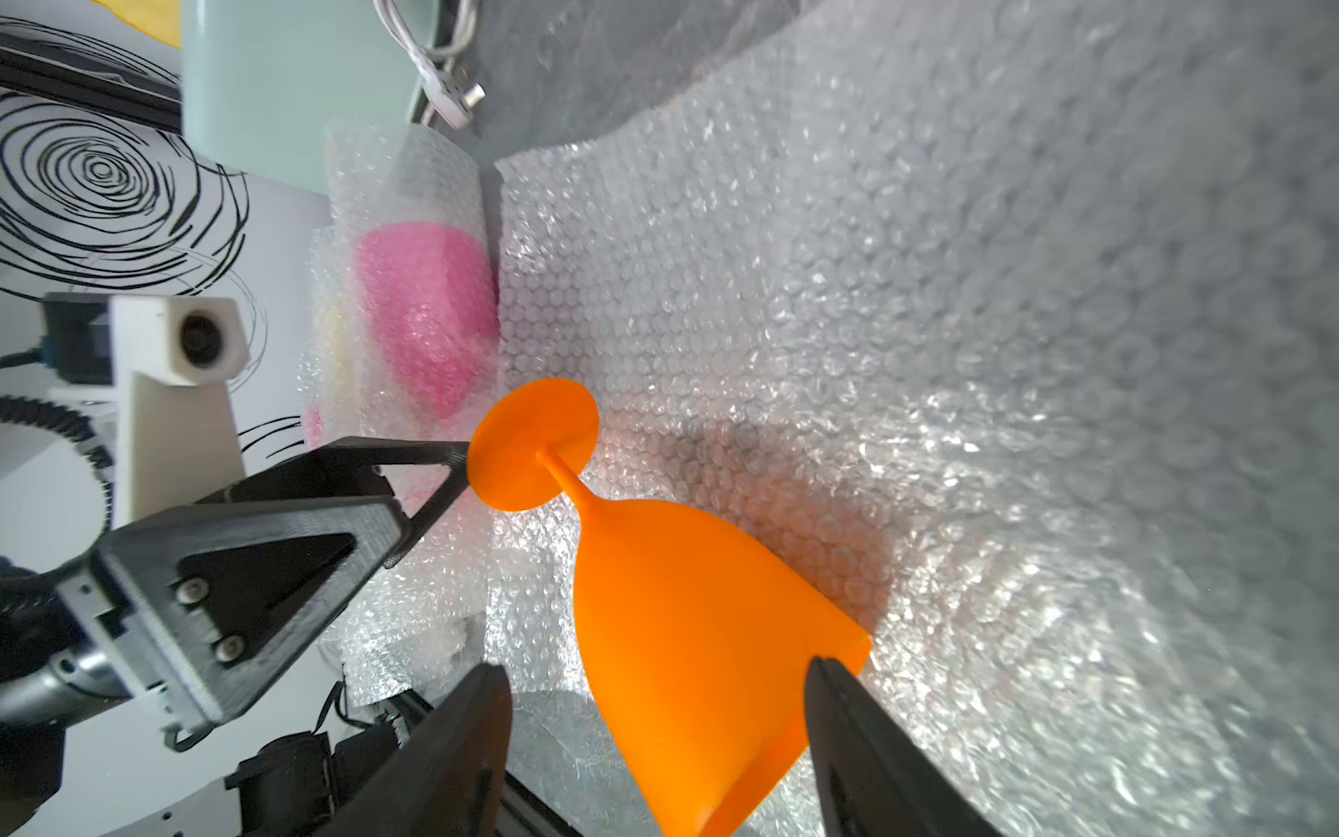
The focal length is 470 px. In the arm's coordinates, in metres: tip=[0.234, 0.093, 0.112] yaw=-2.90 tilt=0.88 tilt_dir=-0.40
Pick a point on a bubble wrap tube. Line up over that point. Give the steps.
Bubble wrap tube: at (932, 291)
Going straight down, the gripper lands at: (819, 596)
Error right in the image ≈ 0.027 m
Error up in the image ≈ 0.088 m
Image right, in the arm's axes = (cos(yaw), sin(yaw)) = (cos(-2.90), sin(-2.90)) = (-0.971, -0.239)
Image up, in the arm's axes = (-sin(yaw), cos(yaw)) = (0.239, -0.971)
Move = error right × image right + error up × image up = 0.027 × (-0.971, -0.239) + 0.088 × (0.239, -0.971) = (-0.005, -0.092) m
Target = tip + move = (0.234, 0.093) + (-0.005, -0.092) = (0.229, 0.001) m
Distance to move = √((-0.005)² + (-0.092)²) = 0.092 m
Already lined up (within 0.02 m)? 0.092 ≥ 0.02, so no
